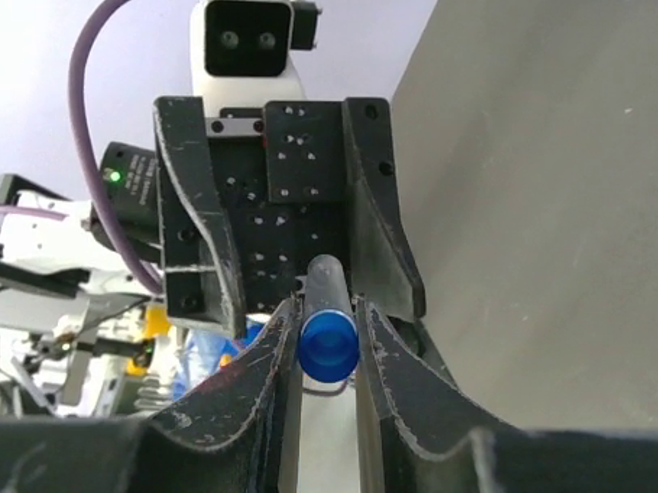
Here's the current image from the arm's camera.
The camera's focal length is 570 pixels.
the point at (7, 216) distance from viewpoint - 19 inches
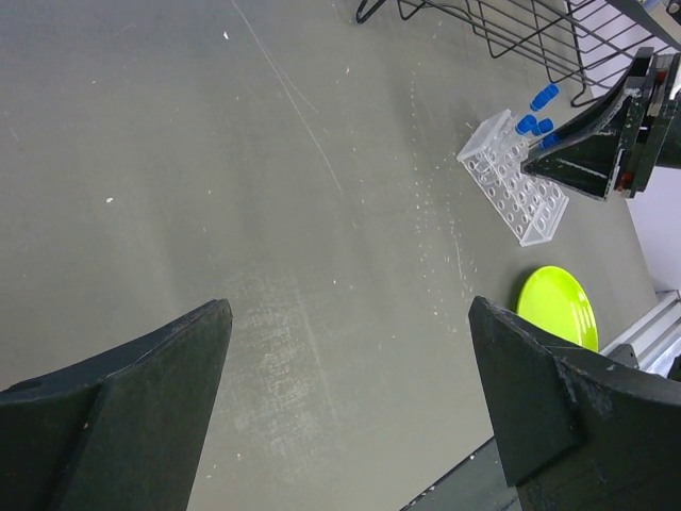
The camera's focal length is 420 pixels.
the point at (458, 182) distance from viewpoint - 17 inches
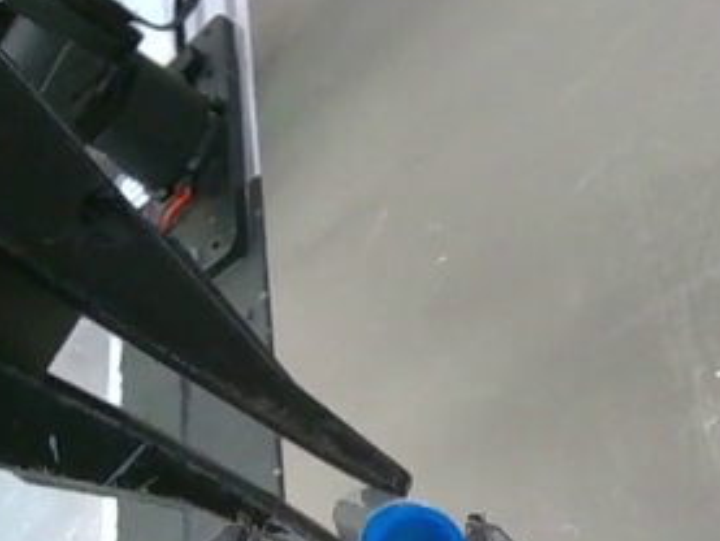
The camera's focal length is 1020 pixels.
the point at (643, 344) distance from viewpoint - 13 inches
